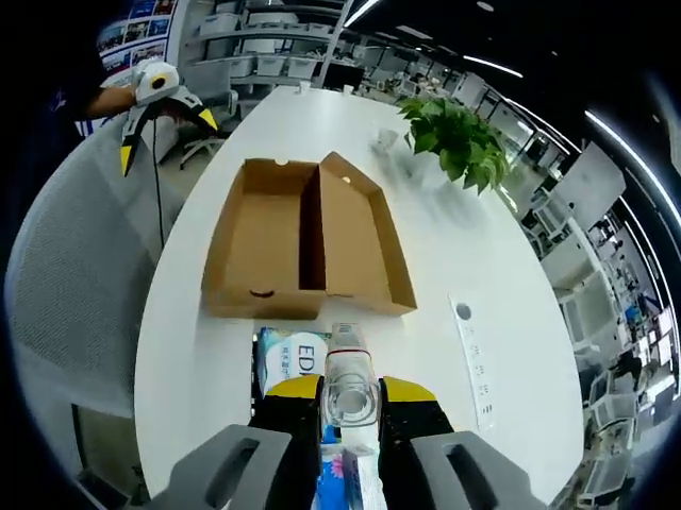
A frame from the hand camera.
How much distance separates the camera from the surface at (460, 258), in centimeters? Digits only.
51.6

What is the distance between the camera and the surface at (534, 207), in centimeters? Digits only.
233.2

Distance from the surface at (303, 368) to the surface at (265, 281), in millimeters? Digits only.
166

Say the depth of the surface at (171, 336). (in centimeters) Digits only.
24.5

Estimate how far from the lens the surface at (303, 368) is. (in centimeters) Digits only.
22.9

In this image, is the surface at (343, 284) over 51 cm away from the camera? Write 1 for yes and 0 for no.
0

